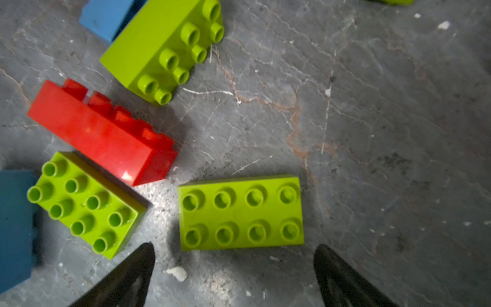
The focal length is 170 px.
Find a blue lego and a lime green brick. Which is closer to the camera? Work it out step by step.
Blue lego: at (106, 16), depth ≈ 8.2 cm
Lime green brick: at (80, 199), depth ≈ 10.4 cm
Comparison: 8.2 < 10.4
Answer: blue lego
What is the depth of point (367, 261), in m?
0.103
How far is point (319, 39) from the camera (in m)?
0.107
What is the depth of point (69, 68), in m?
0.117
